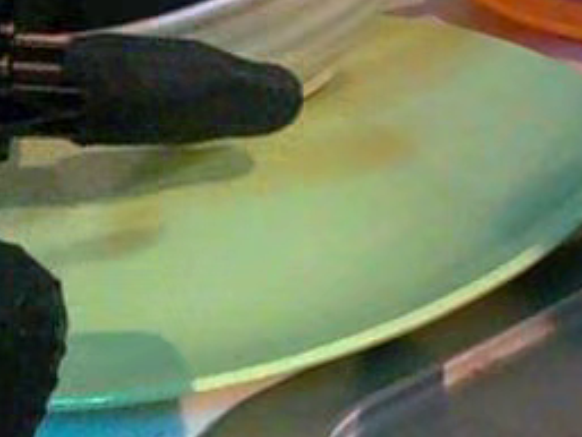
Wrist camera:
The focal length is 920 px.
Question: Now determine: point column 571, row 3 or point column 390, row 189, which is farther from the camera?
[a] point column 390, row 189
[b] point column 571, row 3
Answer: [b]

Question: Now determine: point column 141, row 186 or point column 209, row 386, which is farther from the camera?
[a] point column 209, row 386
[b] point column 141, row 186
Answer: [b]

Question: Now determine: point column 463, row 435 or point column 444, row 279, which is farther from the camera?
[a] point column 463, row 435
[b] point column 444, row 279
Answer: [b]

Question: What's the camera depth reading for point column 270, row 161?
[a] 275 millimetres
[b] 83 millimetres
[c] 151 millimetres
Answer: [a]

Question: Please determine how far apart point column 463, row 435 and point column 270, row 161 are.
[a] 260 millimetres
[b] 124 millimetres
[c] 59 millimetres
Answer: [b]

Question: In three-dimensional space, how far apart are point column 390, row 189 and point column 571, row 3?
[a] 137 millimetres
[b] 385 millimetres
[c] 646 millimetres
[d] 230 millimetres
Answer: [a]

